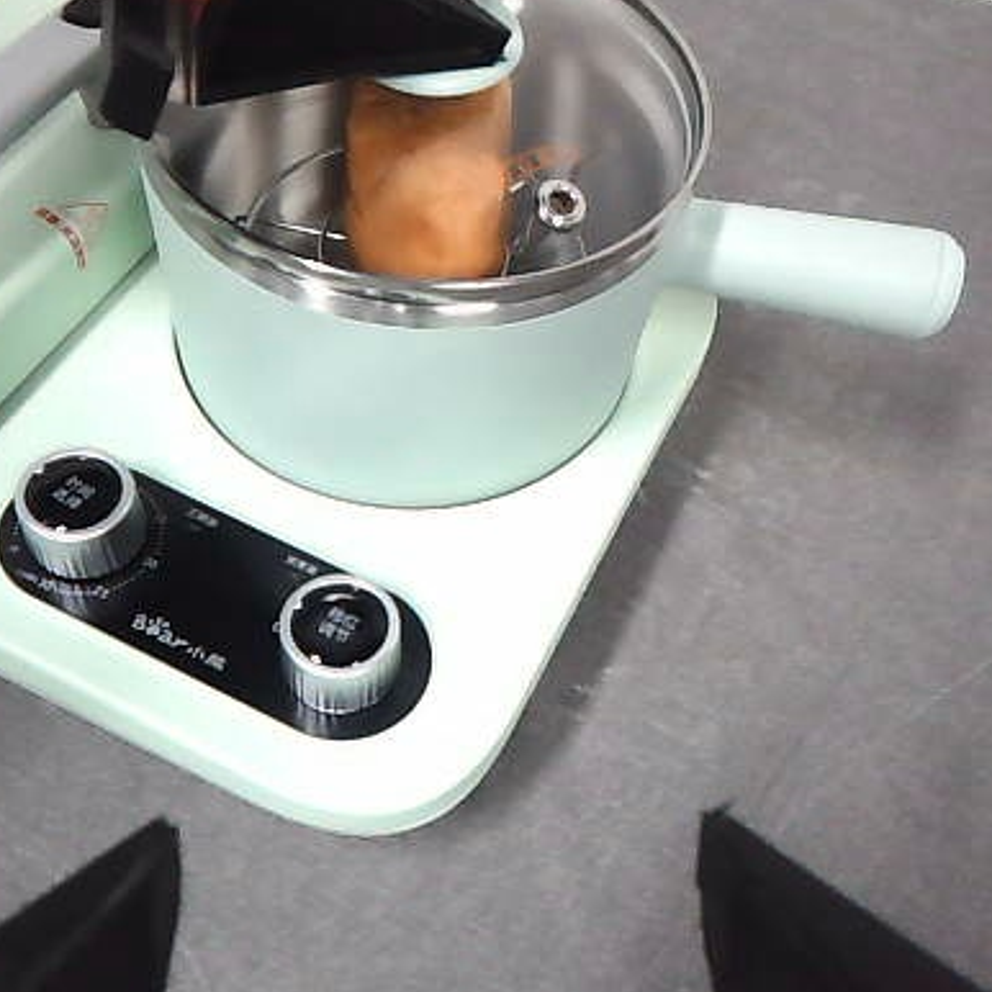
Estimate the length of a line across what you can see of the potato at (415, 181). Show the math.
Actual size ≈ 4.6 cm
Edges: (348, 181), (507, 181)
Size in pixels = 507 - 348 = 159 px
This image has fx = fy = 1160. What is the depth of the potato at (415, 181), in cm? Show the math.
Distance from the camera = focal length * actual size / size in pixels = 1160 * 4.6 / 159 = 33.6 cm
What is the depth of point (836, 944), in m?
0.092
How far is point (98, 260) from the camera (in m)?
0.375
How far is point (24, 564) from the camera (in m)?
0.332
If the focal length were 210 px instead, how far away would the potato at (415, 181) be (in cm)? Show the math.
Distance from the camera = focal length * actual size / size in pixels = 210 * 4.6 / 159 = 6.1 cm
